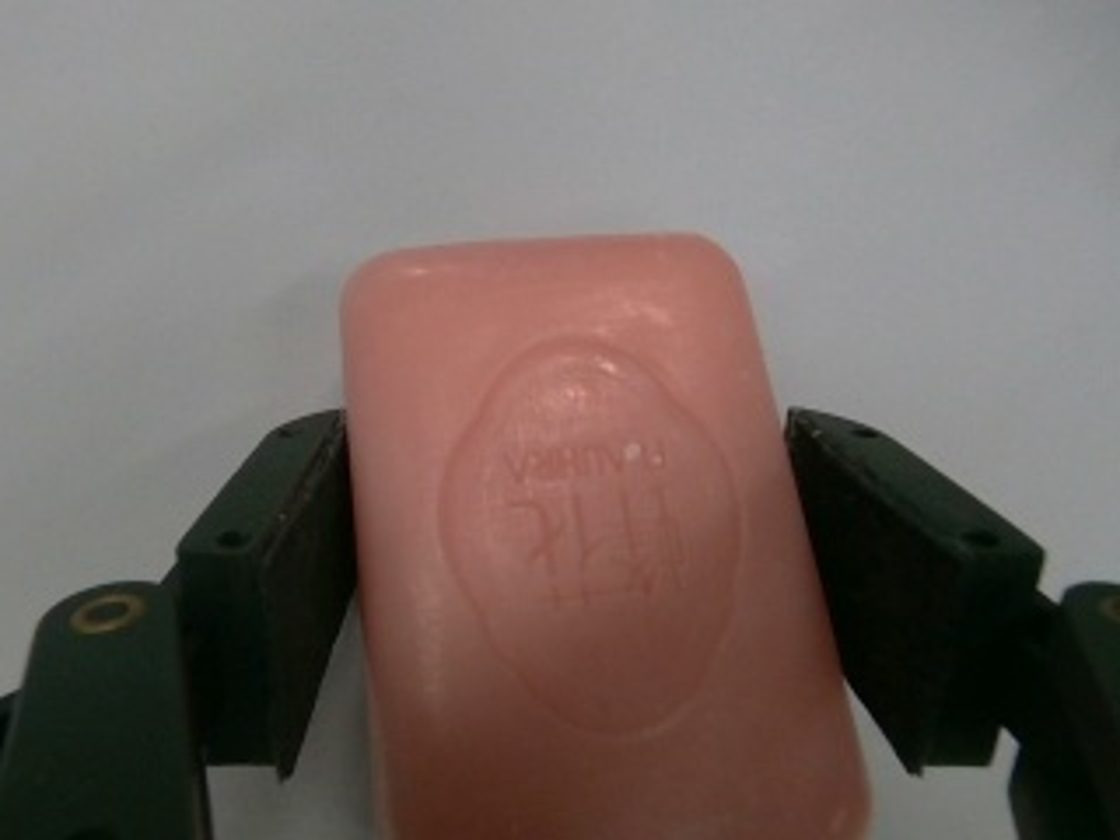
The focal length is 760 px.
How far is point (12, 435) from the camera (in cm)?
11.1
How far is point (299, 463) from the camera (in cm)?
8.2
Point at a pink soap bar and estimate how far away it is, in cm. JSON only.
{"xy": [607, 698], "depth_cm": 7.5}
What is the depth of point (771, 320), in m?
0.12
